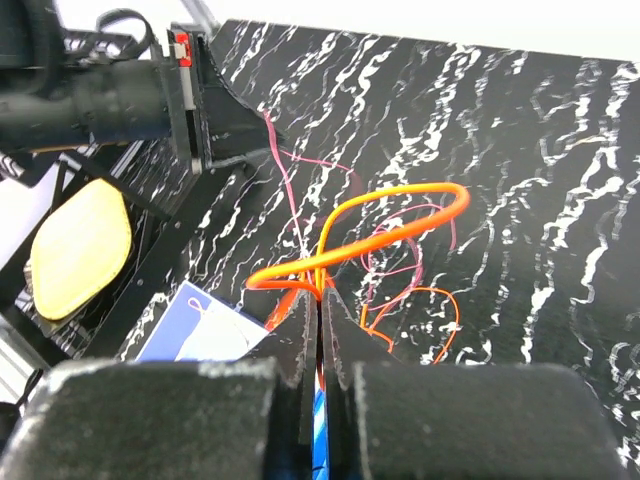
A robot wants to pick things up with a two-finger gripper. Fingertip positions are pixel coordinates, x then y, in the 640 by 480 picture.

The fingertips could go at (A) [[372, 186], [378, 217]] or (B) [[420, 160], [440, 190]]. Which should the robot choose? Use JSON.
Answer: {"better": "A", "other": "finger_hits_object"}

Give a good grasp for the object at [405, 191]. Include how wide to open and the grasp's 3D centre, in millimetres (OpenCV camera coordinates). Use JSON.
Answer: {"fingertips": [[380, 184], [392, 213]], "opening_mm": 49, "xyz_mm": [84, -61, 528]}

